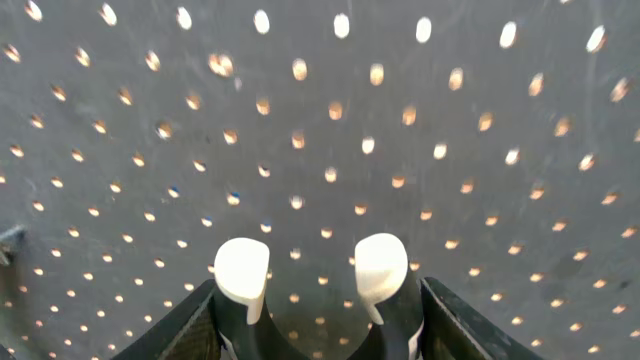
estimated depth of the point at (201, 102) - 4.7 inches
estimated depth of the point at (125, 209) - 5.6 inches
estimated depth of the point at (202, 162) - 5.1 inches
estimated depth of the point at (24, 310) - 7.0 inches
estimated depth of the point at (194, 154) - 5.0 inches
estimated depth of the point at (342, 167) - 4.9 inches
